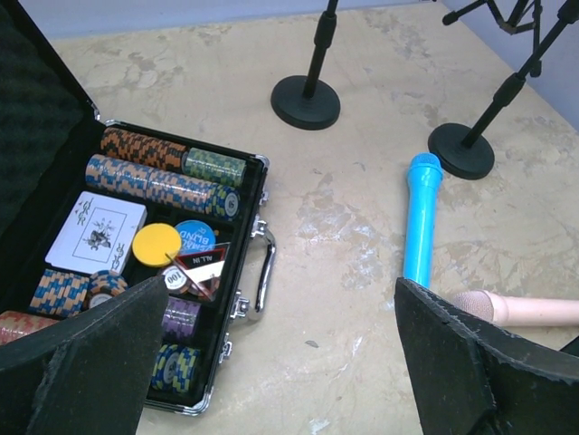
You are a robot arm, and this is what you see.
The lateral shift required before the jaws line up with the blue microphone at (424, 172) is 0.18 m right.
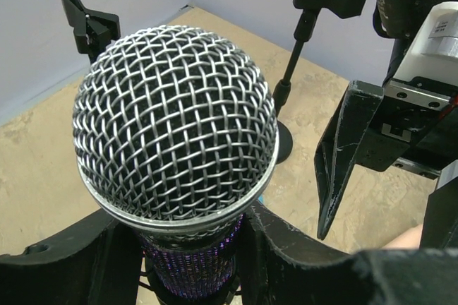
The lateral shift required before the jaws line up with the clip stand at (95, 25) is 0.11 m left.
